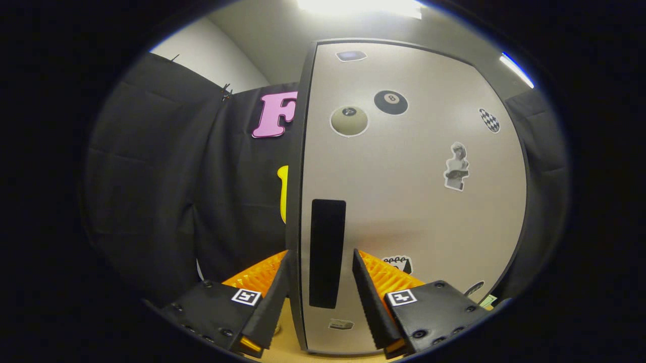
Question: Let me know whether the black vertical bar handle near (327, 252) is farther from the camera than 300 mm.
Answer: no

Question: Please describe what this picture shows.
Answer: A two-fingered gripper with orange pads is positioned in front of a light-coloured panel that bears several stickers and a black vertical strip, with dark fabric and colourful letter shapes behind it.

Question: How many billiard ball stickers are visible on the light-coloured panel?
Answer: There are two billiard ball stickers on the panel.

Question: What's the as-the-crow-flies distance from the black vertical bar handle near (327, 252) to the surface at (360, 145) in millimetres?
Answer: 138

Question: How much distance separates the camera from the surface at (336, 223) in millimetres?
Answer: 164

